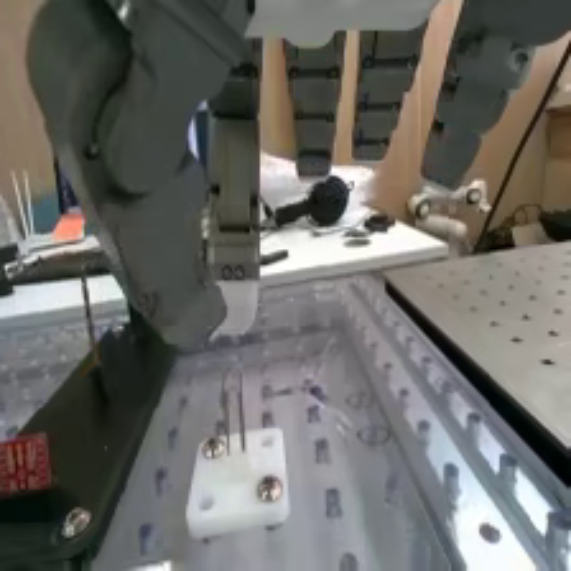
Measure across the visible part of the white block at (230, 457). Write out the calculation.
True span ≈ 3.8 cm
Endpoints: (197, 460), (283, 454)
Span in pixels = √((283 − 197)² + (460 − 454)²) = 86 px
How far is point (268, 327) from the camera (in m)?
0.283
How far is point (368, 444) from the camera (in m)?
0.162
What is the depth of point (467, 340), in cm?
23.3
